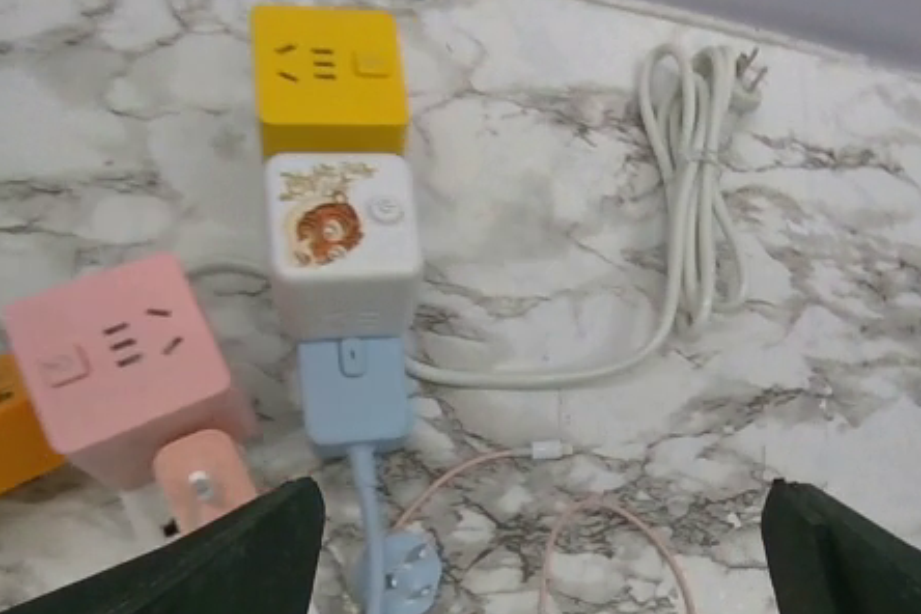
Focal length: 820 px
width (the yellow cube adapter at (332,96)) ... 2.3in
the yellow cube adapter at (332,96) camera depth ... 12.8in
